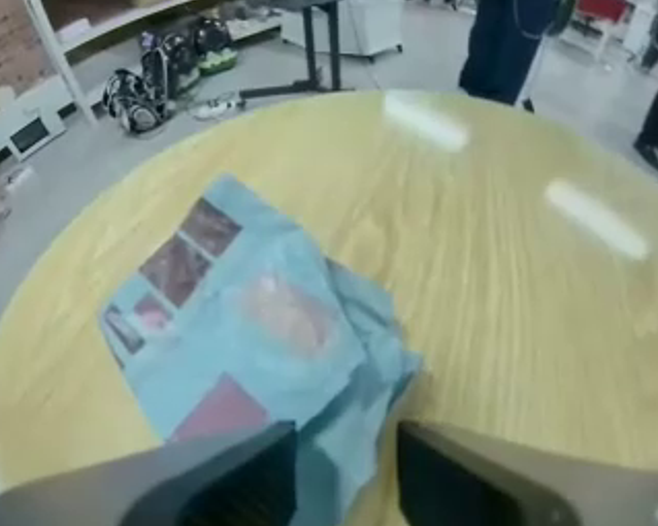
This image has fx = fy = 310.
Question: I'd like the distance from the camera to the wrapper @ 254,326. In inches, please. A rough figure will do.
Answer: Looks like 5in.

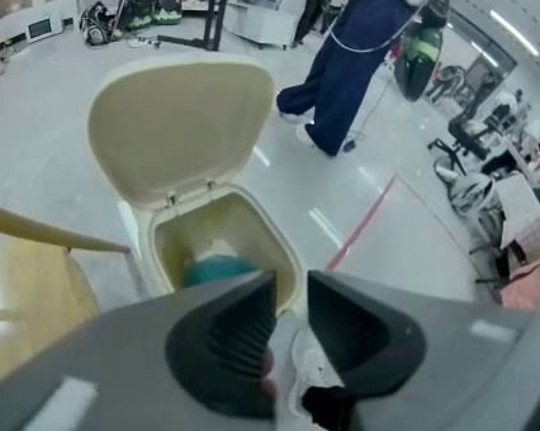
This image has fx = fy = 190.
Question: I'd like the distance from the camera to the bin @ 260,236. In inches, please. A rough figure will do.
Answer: Looks like 15in.

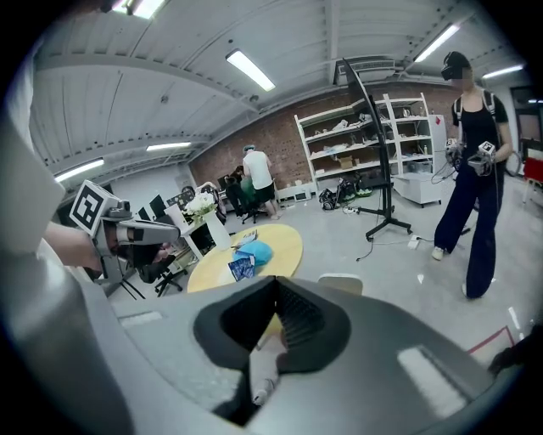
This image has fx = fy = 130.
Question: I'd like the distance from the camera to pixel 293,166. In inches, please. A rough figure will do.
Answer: Looks like 134in.

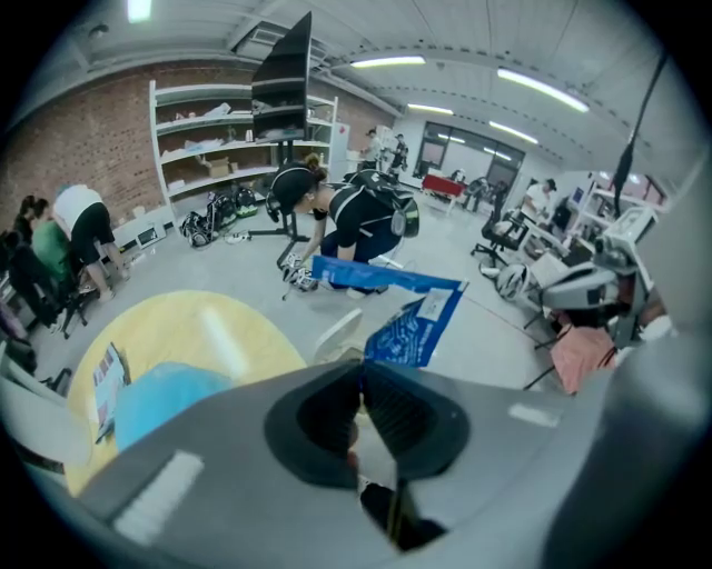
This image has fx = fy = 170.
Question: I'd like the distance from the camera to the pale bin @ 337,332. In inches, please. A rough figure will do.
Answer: Looks like 15in.

